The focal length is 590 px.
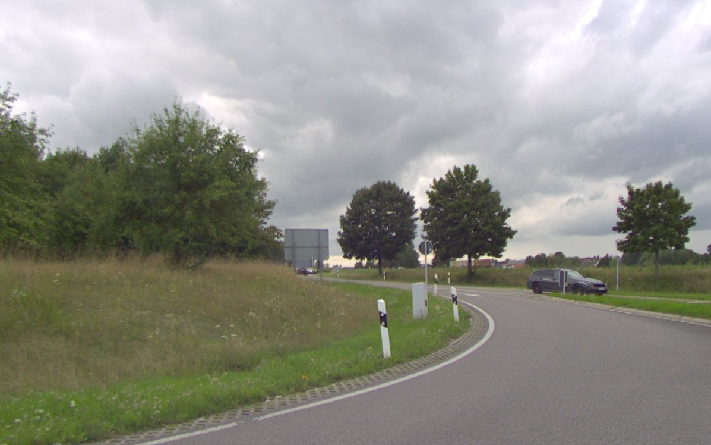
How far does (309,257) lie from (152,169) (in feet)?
72.0

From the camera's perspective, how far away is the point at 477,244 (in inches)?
2120

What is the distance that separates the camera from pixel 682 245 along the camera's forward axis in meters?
50.8

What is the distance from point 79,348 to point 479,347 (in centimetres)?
769

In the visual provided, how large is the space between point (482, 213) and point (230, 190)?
1435 inches

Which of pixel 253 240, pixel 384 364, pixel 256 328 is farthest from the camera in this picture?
pixel 253 240

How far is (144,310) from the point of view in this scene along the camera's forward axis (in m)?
13.8

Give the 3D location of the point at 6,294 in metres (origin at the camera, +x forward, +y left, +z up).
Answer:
(11.61, 7.16, -1.41)

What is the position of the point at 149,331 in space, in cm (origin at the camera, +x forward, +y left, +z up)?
(1223, 439, -223)

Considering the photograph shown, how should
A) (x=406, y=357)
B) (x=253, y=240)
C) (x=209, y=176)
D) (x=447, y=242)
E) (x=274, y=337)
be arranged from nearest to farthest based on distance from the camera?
(x=406, y=357) < (x=274, y=337) < (x=209, y=176) < (x=253, y=240) < (x=447, y=242)

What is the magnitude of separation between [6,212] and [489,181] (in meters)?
48.7

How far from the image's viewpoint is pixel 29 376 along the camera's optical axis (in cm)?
865

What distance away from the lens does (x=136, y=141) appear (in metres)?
22.7

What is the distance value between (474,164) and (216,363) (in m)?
49.0

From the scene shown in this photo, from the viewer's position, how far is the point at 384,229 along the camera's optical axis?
69608mm

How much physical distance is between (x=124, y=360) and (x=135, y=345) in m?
1.00

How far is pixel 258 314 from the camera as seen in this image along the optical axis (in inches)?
627

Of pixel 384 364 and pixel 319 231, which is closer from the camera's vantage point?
pixel 384 364

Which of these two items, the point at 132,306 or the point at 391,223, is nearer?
the point at 132,306

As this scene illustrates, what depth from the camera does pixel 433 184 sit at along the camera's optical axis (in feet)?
193

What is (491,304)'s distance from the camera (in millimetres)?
22654

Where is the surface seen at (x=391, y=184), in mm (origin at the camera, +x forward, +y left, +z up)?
(74270, -4343, 4424)

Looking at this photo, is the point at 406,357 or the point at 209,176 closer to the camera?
the point at 406,357
